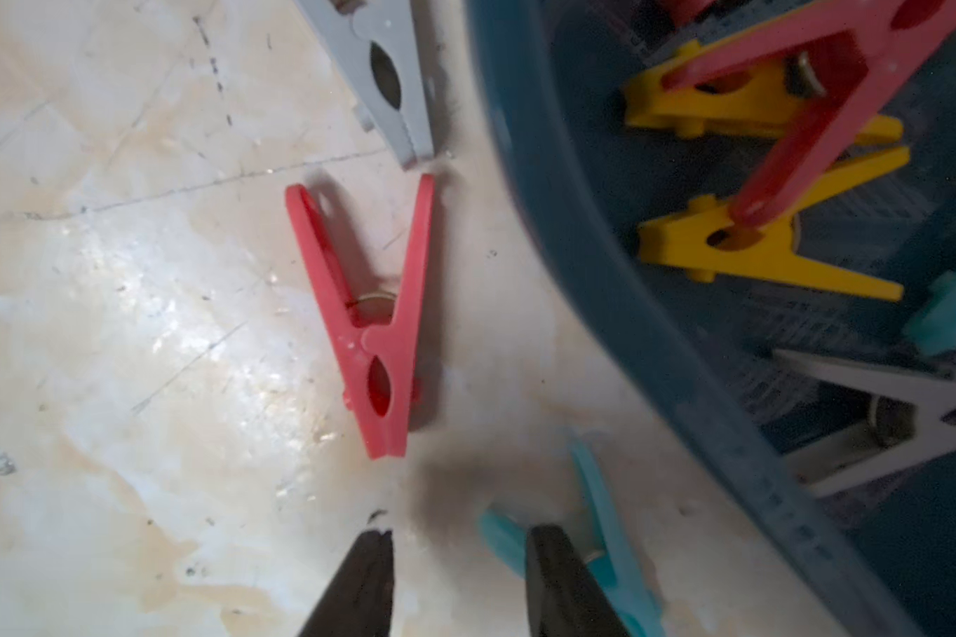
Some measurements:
**Question:** Which way, right or left in the camera view, would the red clothespin located at <373, 347> need to slide to close the horizontal gap with the teal clothespin located at <616, 570>?
(A) right
(B) left
**Answer:** A

**Question:** Suppose the red clothespin located at <373, 347> and the teal clothespin located at <616, 570> swapped positions. From the camera's view, which side of the red clothespin located at <373, 347> would the teal clothespin located at <616, 570> sit on, right or left?
(A) right
(B) left
**Answer:** B

